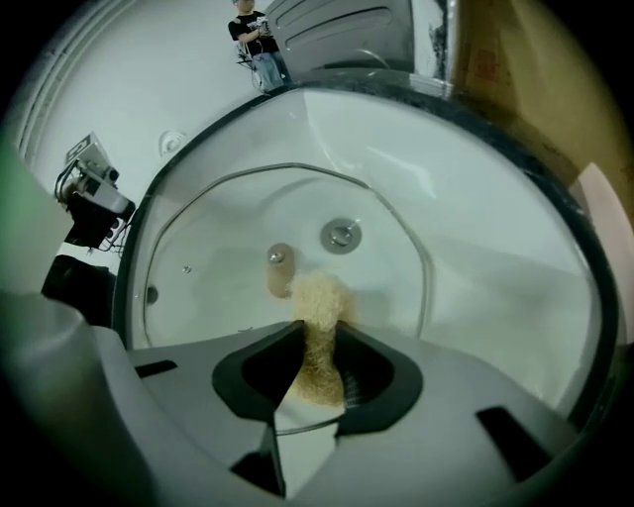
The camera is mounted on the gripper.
**Which is nearer to us in this shot, pixel (248, 193) or pixel (310, 341)?**
pixel (310, 341)

**Does the tan scrubber @ (319, 307) lie beyond 3 inches of the camera?**
yes

**In this picture, how far from the camera is pixel (228, 127) (inches)? Just the number.**
7.7

**If I'm looking through this camera, how far away is pixel (384, 246) (inches)? Just the number.**
7.7

**Which has more distance from the camera: pixel (315, 353) or pixel (324, 262)?**
pixel (324, 262)

**Find the depth of pixel (344, 269). (in inches) Just the number.**
7.9

